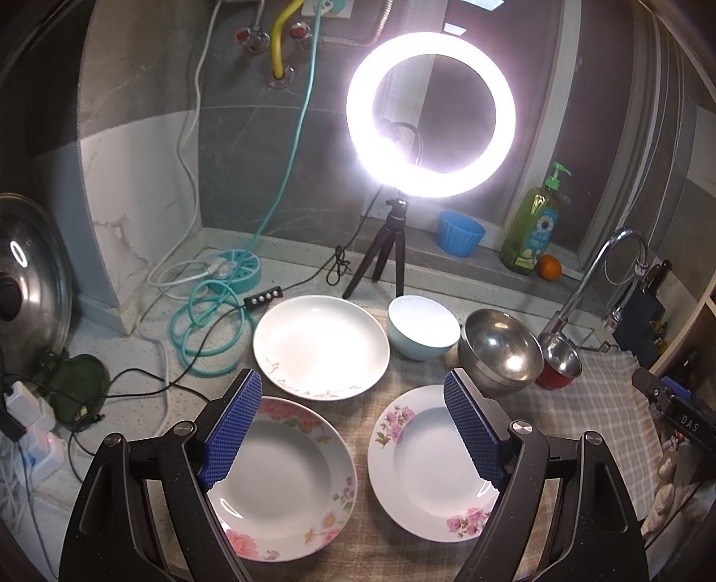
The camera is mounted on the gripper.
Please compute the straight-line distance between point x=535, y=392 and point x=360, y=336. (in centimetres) 32.1
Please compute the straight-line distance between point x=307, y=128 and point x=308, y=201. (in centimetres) 14.6
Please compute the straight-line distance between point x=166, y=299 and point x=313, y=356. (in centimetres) 31.2
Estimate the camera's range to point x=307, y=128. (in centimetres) 42.2
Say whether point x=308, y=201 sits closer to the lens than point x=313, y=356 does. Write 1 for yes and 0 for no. 0
